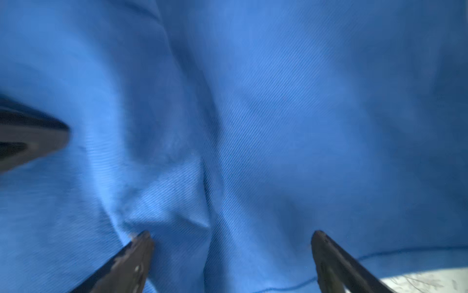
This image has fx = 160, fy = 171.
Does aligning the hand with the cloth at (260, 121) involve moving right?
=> yes
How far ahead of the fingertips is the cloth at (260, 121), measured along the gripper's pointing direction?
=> 3.8cm
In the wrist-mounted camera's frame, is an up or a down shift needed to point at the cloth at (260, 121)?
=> up
